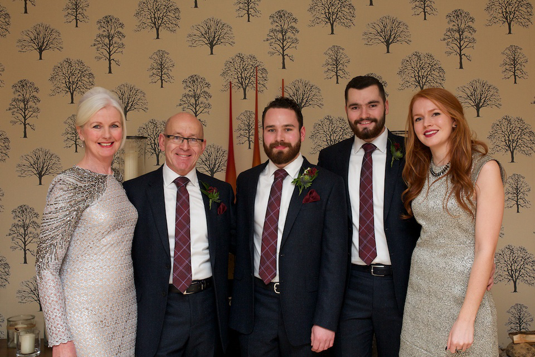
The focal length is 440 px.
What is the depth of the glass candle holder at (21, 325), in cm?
318.2
